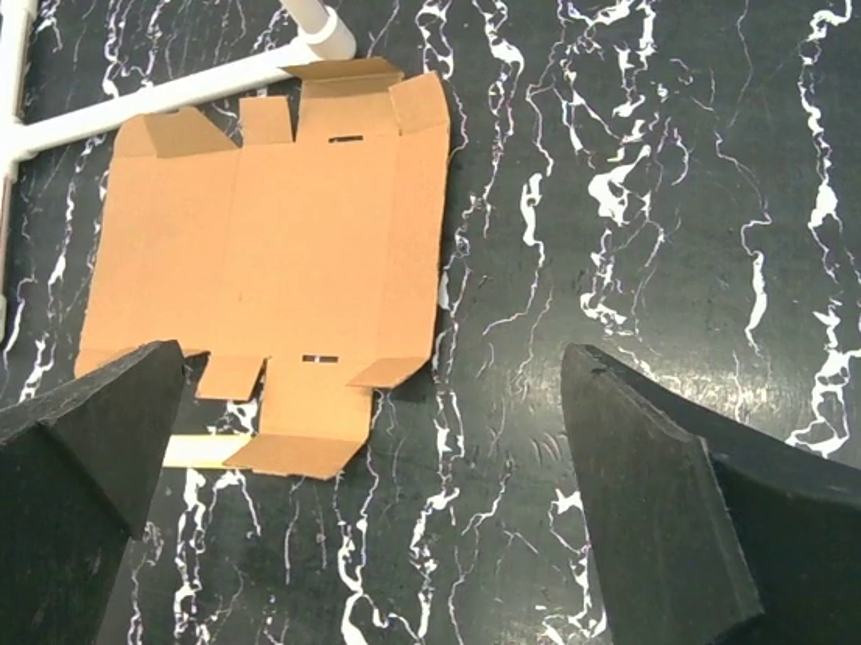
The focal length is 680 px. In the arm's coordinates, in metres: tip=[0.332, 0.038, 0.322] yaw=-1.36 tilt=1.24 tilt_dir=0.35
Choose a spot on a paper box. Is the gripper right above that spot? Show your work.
Paper box: pixel (270, 262)
Where the gripper would land: (565, 456)
Gap right in the picture ~ -0.215 m
Gap up in the picture ~ 0.155 m
Picture right, in the arm's axes = (cos(yaw), sin(yaw)) = (cos(-1.36), sin(-1.36)) = (0.209, -0.978)
Picture up, in the arm's axes = (-sin(yaw), cos(yaw)) = (0.978, 0.209)
Move = gap right * picture right + gap up * picture up = -0.215 * (0.209, -0.978) + 0.155 * (0.978, 0.209) = (0.107, 0.243) m
New position = tip + move = (0.332, 0.038) + (0.107, 0.243) = (0.439, 0.281) m
Distance to move = sqrt(0.107**2 + 0.243**2) = 0.266 m
Lined up (within 0.02 m)? 0.266 >= 0.02, so no
